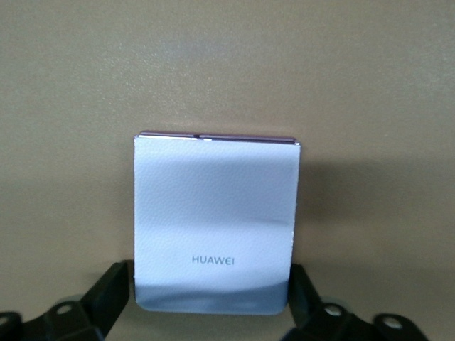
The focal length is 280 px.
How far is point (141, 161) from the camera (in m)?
0.124
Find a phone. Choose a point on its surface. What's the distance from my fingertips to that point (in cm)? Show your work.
Where the fingertips would meet: pixel (211, 271), depth ~ 16.4 cm
Phone: pixel (215, 221), depth ~ 12.8 cm
Forward = object depth - fingertip depth = 12.8 - 16.4 = -3.6 cm
Right of the fingertips ~ 0.4 cm
Down from the fingertips ~ -3.7 cm
Distance = sqrt(forward**2 + right**2 + down**2) = sqrt((-3.6)**2 + 0.4**2 + (-3.7)**2) = 5.2 cm
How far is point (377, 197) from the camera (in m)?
0.139
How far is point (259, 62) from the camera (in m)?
0.131
